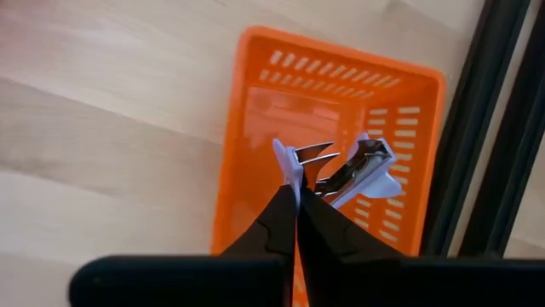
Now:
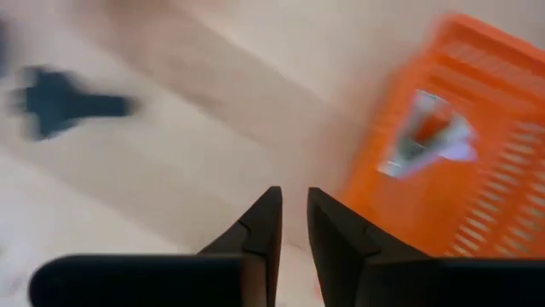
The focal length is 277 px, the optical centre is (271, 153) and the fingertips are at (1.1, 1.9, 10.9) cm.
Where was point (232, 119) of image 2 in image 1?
[77, 178]
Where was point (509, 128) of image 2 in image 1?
[366, 115]
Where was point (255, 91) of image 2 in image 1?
[97, 141]
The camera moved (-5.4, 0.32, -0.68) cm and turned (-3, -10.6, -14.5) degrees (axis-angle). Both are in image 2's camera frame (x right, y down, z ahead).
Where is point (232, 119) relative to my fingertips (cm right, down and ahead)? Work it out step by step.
Match in image 1: (77, 178)
Lens distortion: small
Without the rotation = (77, 178) rotated by (3, 10.6, 14.5) degrees = (146, 123)
Parallax in x = 146 - 232 = -86 px
Pixels from centre = 146 - 271 = -125 px
Depth = (focal length × move right - pixels from centre × move ahead) / parallax = (277 × (-5.4) - (-125) × (-0.68)) / (-86) = (-1495.8 - 85) / (-86) = -1580.8 / (-86) = 18.4 cm
Right of the camera = (x - centre x) × depth / focal length = (232 - 271) × 18.4 / 277 = -2.6 cm
Down from the camera = (y - centre y) × depth / focal length = (119 - 153) × 18.4 / 277 = -2.3 cm
Offset = (right, down, depth) - fingertips = (-2.6, -2.3, 18.4) - (1.1, 1.9, 10.9) = (-3.7, -4.2, 7.5) cm
Would the fingertips close on that exact spot? no
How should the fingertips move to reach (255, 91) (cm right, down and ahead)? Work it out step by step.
Match in image 1: (97, 141)
Lens distortion: small
Without the rotation = (97, 141) rotated by (3, 10.6, 14.5) degrees = (170, 95)
Parallax in x = 170 - 255 = -85 px
Pixels from centre = 170 - 271 = -101 px
Depth = (focal length × move right - pixels from centre × move ahead) / parallax = (277 × (-5.4) - (-101) × (-0.68)) / (-85) = (-1495.8 - 68.68) / (-85) = -1564.48 / (-85) = 18.4 cm
Right of the camera = (x - centre x) × depth / focal length = (255 - 271) × 18.4 / 277 = -1.1 cm
Down from the camera = (y - centre y) × depth / focal length = (91 - 153) × 18.4 / 277 = -4.1 cm
Offset = (right, down, depth) - fingertips = (-1.1, -4.1, 18.4) - (1.1, 1.9, 10.9) = (-2.2, -6.0, 7.5) cm
Would the fingertips close on that exact spot? no
